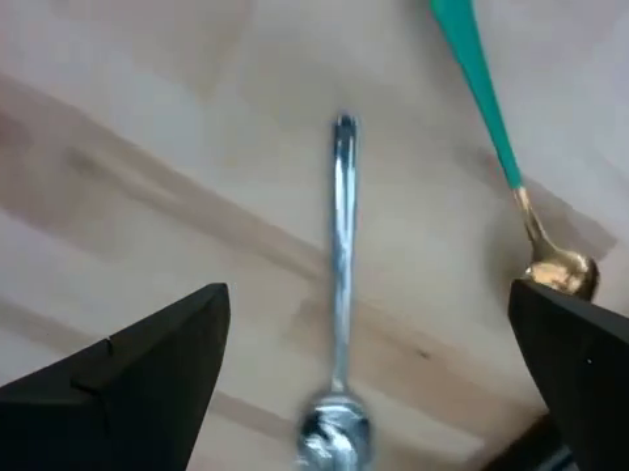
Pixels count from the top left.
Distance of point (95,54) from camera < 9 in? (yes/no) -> Yes.
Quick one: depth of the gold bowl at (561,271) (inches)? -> 7.3
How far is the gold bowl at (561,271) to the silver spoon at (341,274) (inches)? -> 3.9
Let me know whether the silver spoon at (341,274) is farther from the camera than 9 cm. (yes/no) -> Yes.
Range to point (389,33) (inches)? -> 6.1
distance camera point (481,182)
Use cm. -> 17.7
